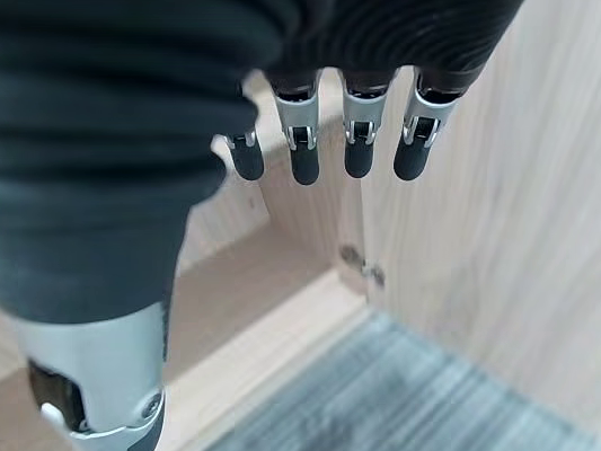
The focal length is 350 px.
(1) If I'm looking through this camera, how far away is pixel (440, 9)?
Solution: approx. 7.1 cm
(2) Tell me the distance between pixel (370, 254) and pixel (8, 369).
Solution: approx. 69.2 cm
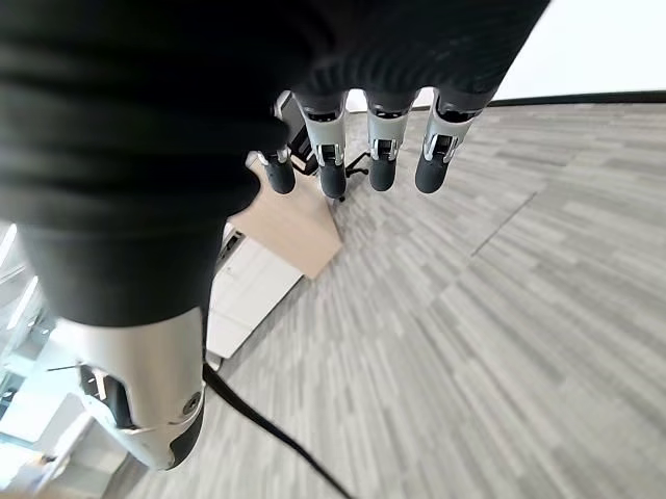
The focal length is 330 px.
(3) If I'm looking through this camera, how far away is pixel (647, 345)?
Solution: approx. 67.6 cm
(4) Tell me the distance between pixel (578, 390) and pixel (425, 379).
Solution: approx. 43.8 cm
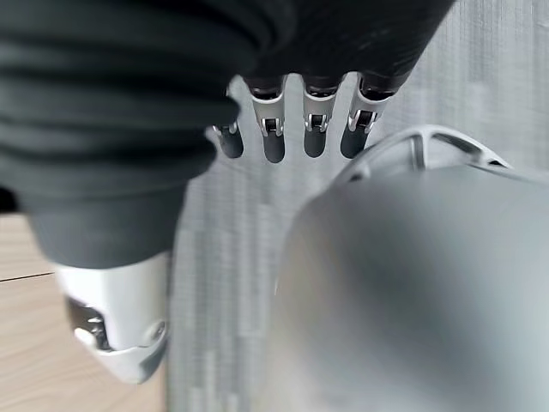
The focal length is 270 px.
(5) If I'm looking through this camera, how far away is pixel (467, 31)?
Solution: approx. 55.9 cm
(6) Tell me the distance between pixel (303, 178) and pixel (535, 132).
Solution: approx. 48.0 cm
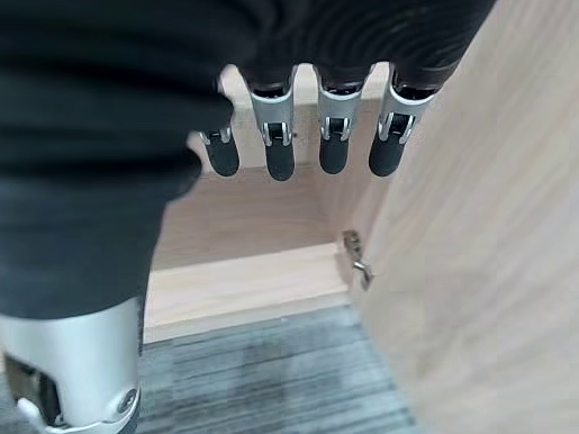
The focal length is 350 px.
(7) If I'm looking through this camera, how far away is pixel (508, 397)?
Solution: approx. 38.1 cm
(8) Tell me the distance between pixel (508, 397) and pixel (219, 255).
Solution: approx. 50.5 cm
